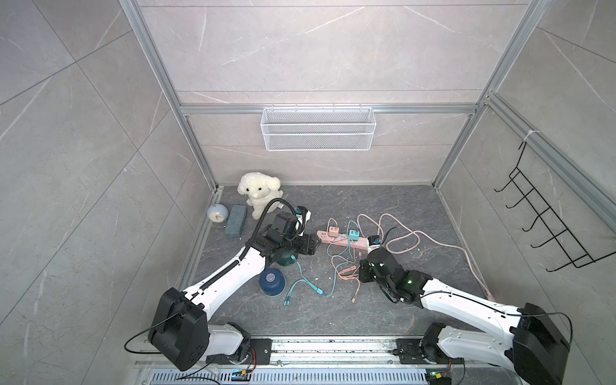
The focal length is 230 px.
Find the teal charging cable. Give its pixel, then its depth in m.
(319, 291), 0.868 m
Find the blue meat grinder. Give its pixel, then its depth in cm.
(272, 282), 78.7 cm
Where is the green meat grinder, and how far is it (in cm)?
(284, 259), 84.6 cm
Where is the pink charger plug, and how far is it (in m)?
(333, 231), 0.968 m
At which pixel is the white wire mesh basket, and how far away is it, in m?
(295, 132), 0.956 m
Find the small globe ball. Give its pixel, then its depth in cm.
(218, 212), 102.8 cm
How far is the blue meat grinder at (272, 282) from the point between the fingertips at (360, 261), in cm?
31.8
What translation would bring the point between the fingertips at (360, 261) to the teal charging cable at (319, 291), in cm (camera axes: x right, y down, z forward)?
-14.5, 11.7, 2.4
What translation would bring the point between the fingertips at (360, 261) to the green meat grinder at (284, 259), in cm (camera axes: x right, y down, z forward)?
-27.4, -0.9, 0.2
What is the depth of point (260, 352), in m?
0.751
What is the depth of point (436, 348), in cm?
63.9
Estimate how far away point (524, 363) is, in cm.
42.0
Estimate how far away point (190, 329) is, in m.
0.403
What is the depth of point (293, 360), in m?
0.744
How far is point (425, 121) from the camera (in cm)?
99.7
